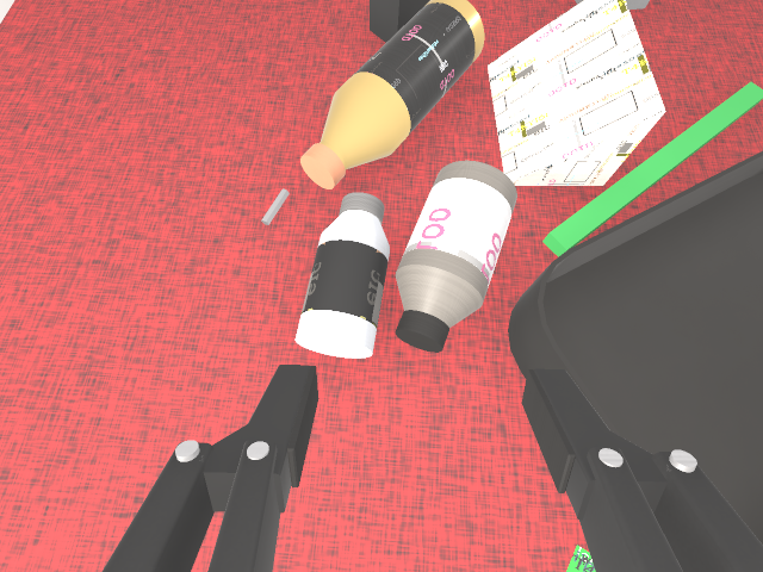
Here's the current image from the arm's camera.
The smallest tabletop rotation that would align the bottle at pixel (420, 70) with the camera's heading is 32°.
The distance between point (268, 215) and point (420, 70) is 151 millimetres.
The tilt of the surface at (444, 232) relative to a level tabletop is 18°.
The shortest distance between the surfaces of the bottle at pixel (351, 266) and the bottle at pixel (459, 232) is 6 millimetres.
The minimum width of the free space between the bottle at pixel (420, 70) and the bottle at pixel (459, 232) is 40 millimetres.
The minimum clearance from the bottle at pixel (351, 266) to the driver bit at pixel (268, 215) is 50 millimetres.
